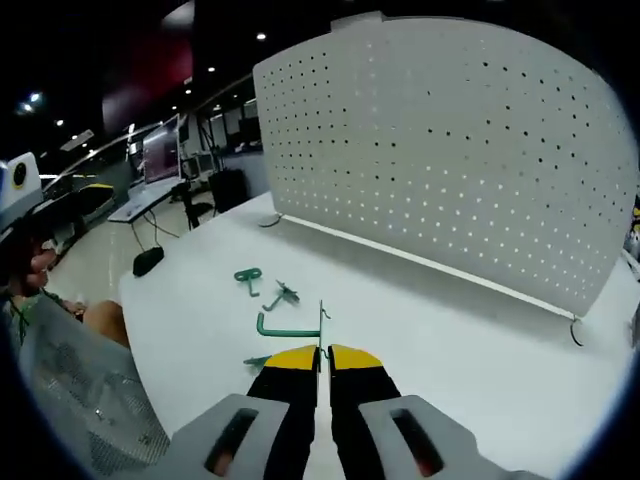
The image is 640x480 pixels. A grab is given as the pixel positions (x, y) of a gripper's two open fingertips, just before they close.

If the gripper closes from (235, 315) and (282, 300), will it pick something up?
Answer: No

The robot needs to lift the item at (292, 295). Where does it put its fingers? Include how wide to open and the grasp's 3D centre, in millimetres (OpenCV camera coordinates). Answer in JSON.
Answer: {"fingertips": [[281, 310], [295, 282]], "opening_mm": 53, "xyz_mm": [-47, 66, 281]}

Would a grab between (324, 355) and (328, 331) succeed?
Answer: No

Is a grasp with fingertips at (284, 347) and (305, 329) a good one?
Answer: Yes

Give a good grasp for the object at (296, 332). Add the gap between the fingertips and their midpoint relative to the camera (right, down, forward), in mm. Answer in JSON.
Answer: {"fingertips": [[267, 347], [288, 325]], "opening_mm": 38, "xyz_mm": [-52, 103, 224]}

